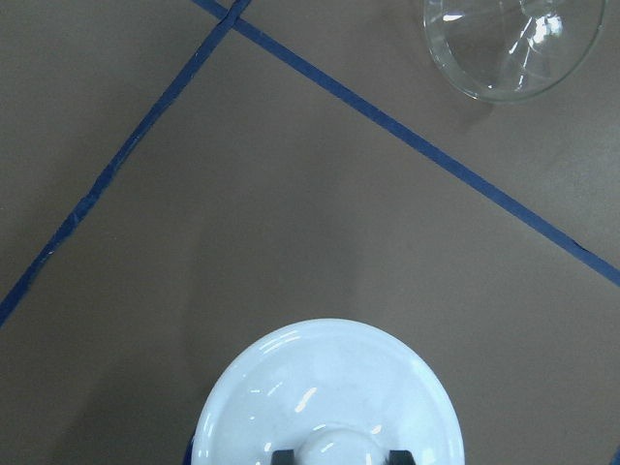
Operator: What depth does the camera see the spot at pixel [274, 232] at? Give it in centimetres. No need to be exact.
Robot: 31
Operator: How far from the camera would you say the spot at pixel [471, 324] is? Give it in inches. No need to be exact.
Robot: 12
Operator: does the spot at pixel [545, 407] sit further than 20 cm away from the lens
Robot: Yes.
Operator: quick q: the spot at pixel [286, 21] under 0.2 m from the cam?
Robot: No.
